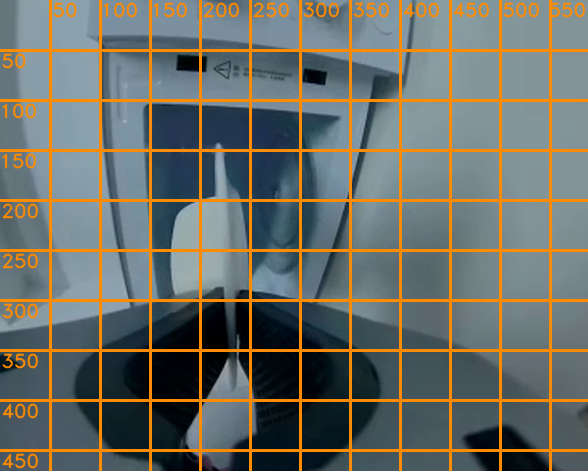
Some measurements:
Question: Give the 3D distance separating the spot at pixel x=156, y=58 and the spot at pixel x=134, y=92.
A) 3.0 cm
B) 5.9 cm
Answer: A

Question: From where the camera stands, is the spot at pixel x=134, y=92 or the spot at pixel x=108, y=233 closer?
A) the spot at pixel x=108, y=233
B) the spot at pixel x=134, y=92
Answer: B

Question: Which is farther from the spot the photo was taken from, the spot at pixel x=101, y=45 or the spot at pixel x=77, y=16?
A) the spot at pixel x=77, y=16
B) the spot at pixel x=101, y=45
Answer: A

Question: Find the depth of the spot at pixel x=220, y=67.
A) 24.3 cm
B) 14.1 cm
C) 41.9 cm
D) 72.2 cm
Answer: B

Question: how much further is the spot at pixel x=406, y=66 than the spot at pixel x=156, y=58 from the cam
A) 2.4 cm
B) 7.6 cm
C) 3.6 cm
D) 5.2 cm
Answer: B

